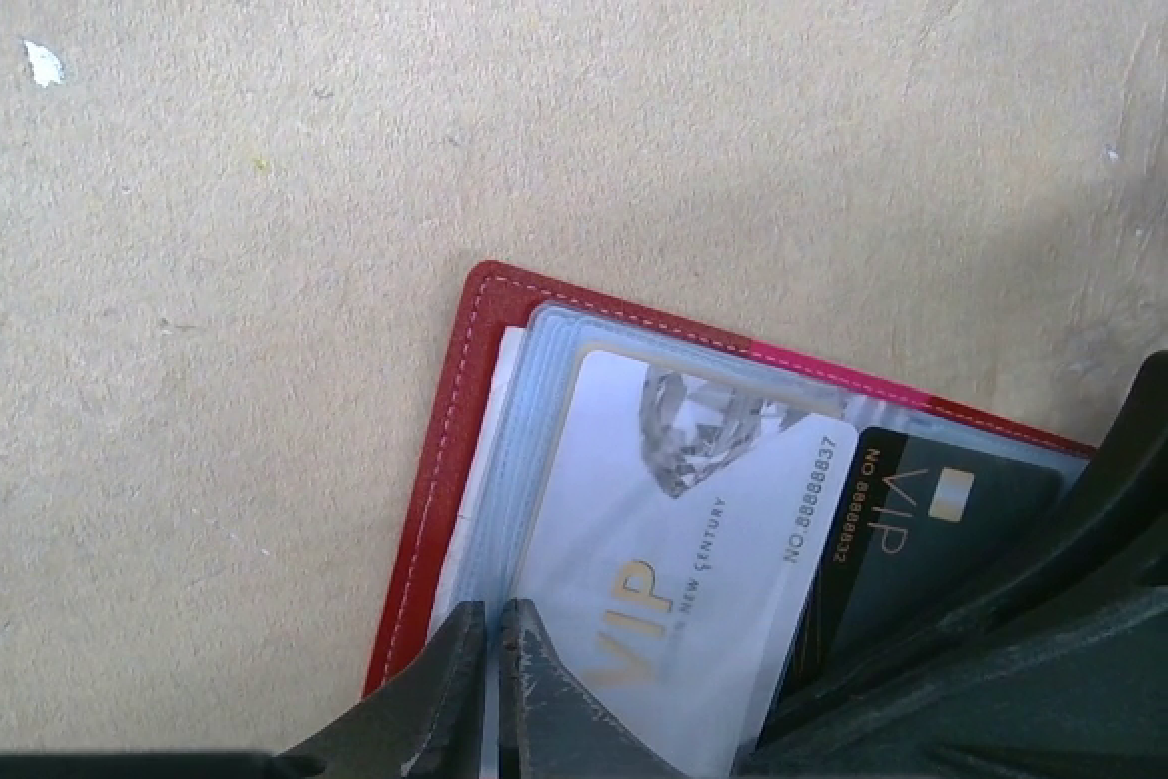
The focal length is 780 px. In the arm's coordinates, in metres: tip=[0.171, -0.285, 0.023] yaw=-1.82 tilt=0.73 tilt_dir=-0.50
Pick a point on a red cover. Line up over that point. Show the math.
Red cover: pixel (501, 295)
Spot straight below the gripper: (482, 598)
Offset right in the image: about 0.003 m
Offset up in the image: about 0.061 m
Image right, in the arm's axes = (cos(yaw), sin(yaw)) = (cos(-1.82), sin(-1.82)) = (-0.247, -0.969)
Image up, in the arm's axes = (-sin(yaw), cos(yaw)) = (0.969, -0.247)
Move = offset right * image right + offset up * image up = 0.003 * (-0.247, -0.969) + 0.061 * (0.969, -0.247) = (0.058, -0.018) m
New position = tip + move = (0.171, -0.285) + (0.058, -0.018) = (0.229, -0.303) m
Length of the move = sqrt(0.058^2 + (-0.018)^2) = 0.061 m
Lined up before moving (within 0.02 m)? 0.061 >= 0.02, so no
